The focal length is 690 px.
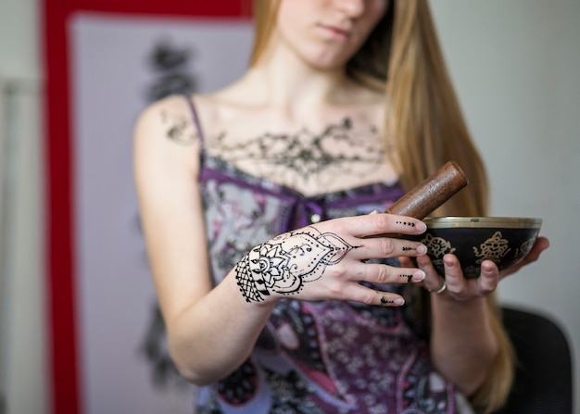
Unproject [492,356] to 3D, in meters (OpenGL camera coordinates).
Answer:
(0.35, -0.26, -1.20)

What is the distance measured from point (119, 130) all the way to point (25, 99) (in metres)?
0.34

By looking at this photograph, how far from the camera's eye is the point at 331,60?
1.30 m

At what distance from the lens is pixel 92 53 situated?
2318mm

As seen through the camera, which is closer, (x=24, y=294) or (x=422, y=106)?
(x=422, y=106)

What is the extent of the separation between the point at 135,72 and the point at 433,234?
69.8 inches

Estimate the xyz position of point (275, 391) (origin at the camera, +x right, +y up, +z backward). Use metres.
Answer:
(-0.02, -0.31, -1.15)

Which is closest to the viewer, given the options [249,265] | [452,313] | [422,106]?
[249,265]

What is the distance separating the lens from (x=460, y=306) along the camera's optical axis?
106 cm

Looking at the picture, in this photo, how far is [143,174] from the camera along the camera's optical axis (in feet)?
4.09

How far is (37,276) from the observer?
238 cm

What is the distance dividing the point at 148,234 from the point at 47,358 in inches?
53.2

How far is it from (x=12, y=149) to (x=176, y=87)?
23.3 inches

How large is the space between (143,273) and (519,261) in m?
1.67

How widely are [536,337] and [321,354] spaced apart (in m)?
0.41

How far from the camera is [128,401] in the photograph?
2.32 m

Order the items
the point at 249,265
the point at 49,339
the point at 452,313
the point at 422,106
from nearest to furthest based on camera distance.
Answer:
the point at 249,265
the point at 452,313
the point at 422,106
the point at 49,339

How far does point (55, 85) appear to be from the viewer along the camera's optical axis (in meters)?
2.30

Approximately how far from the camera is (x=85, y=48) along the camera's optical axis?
7.58 ft

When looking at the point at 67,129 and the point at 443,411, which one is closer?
the point at 443,411

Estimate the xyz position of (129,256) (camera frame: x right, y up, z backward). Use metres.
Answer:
(-0.55, -0.17, -2.35)

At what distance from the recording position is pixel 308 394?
1.14m

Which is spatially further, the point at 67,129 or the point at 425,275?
the point at 67,129
